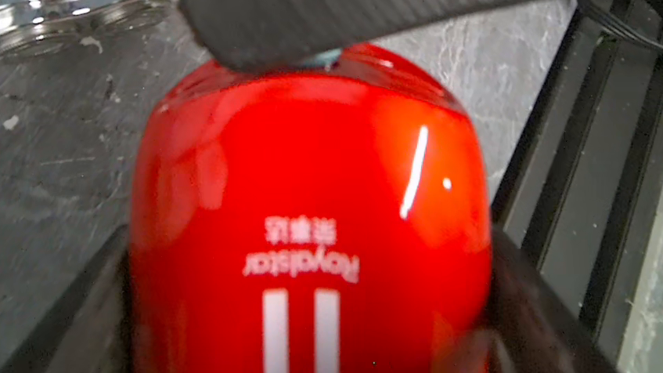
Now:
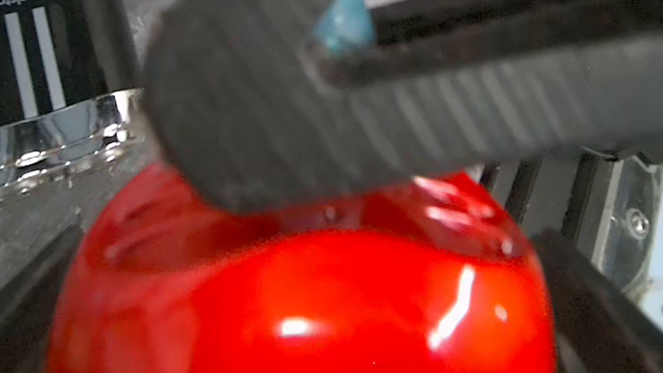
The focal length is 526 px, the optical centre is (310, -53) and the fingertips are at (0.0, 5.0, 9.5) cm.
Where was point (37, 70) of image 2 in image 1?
out of view
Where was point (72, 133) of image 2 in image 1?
out of view
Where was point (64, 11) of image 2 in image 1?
out of view
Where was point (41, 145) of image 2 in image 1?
out of view
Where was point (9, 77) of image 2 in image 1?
out of view
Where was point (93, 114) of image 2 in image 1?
out of view
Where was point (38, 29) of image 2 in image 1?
out of view
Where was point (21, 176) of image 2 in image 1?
[44, 19]
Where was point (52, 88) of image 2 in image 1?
out of view
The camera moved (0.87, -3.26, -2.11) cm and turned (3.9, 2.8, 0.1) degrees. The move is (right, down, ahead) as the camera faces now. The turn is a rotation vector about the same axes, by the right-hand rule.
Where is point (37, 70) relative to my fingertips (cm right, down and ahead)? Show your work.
In image 1: out of view, so can't triangulate
Depth ≈ 14.4 cm
Right of the camera ≈ -7.5 cm
Down from the camera ≈ 3.2 cm
From the fingertips = (right, down, depth) - fingertips = (-7.5, 3.2, 14.4) - (0.0, 5.0, 9.5) = (-7.5, -1.8, 4.9) cm
If I closed now, would that point be between the fingertips? no
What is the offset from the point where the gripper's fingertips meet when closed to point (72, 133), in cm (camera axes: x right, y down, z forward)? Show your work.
In image 1: out of view, so can't triangulate
Depth ≈ 14.2 cm
Right of the camera ≈ -6.4 cm
Down from the camera ≈ 4.7 cm
From the fingertips = (right, down, depth) - fingertips = (-6.4, 4.7, 14.2) - (0.0, 5.0, 9.5) = (-6.4, -0.3, 4.7) cm
If I closed now, would that point be between the fingertips? no
